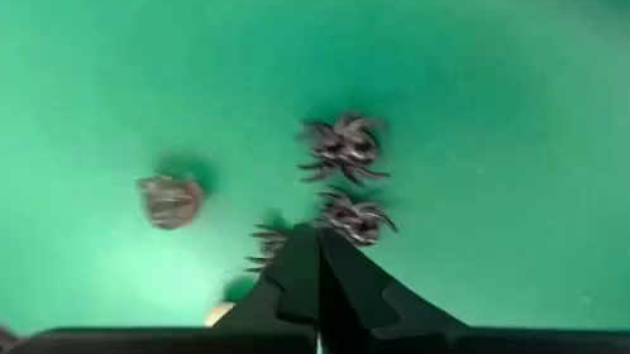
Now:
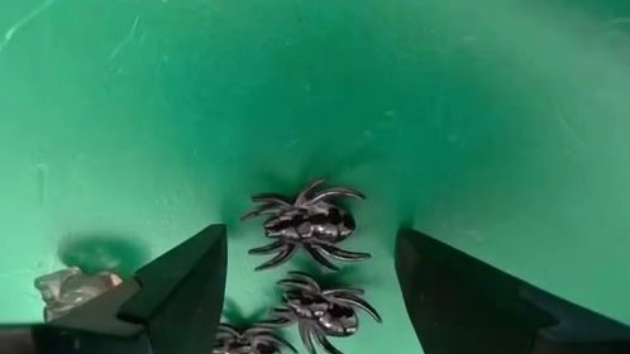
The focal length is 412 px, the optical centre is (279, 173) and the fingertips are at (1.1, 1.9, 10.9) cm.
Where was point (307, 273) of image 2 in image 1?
[341, 189]
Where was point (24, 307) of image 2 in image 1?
[126, 201]
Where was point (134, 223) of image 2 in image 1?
[208, 143]
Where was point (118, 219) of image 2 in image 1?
[195, 140]
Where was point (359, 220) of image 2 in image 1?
[384, 147]
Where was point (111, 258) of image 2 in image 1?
[193, 174]
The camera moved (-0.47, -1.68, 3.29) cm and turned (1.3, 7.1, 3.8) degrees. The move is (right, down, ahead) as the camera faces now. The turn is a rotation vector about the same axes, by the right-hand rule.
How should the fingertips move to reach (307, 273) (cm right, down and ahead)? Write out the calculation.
In image 1: (341, 189)
Lens distortion: small
Corrected for the turn = (341, 189) rotated by (-1.3, -7.1, -3.8) degrees = (291, 196)
Disparity in y = 196 - 273 = -77 px
Pixels from centre = 196 - 173 = 23 px
Depth = (focal length · move down - pixels from centre · move ahead) / disparity = (412 · (-1.68) - 23 · 3.29) / (-77) = (-692.16 - 75.67) / (-77) = -767.83 / (-77) = 10.0 cm
Right of the camera = (x - centre x) · depth / focal length = (307 - 279) · 10.0 / 412 = 0.7 cm
Down from the camera = (y - centre y) · depth / focal length = (273 - 173) · 10.0 / 412 = 2.4 cm
Offset = (right, down, depth) - fingertips = (0.7, 2.4, 10.0) - (1.1, 1.9, 10.9) = (-0.4, 0.5, -0.9) cm
If I closed now, would that point be between the fingertips? yes
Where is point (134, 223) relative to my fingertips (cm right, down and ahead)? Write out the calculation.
In image 1: (208, 143)
Lens distortion: small
Corrected for the turn = (208, 143) rotated by (-1.3, -7.1, -3.8) degrees = (153, 158)
Disparity in y = 158 - 223 = -65 px
Pixels from centre = 158 - 173 = -15 px
Depth = (focal length · move down - pixels from centre · move ahead) / disparity = (412 · (-1.68) - (-15) · 3.29) / (-65) = (-692.16 - (-49.35)) / (-65) = -642.81 / (-65) = 9.9 cm
Right of the camera = (x - centre x) · depth / focal length = (134 - 279) · 9.9 / 412 = -3.5 cm
Down from the camera = (y - centre y) · depth / focal length = (223 - 173) · 9.9 / 412 = 1.2 cm
Offset = (right, down, depth) - fingertips = (-3.5, 1.2, 9.9) - (1.1, 1.9, 10.9) = (-4.6, -0.7, -1.0) cm
If I closed now, would that point be between the fingertips? maybe
